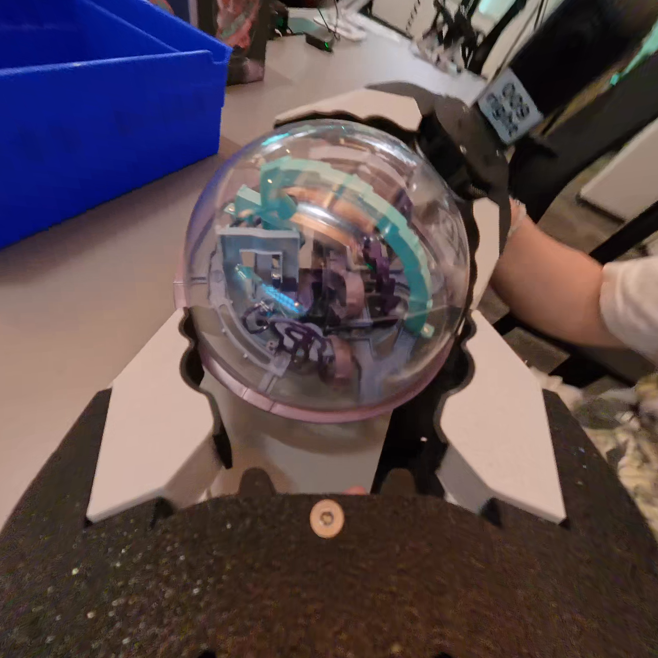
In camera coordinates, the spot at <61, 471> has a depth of 6.1 centimeters.
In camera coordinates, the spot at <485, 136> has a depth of 20.3 centimeters.
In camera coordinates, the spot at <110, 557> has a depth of 4.8 centimeters.
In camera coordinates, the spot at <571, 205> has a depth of 308.1 centimeters.
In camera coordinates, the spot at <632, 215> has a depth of 303.6 centimeters.
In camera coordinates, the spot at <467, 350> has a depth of 9.8 centimeters.
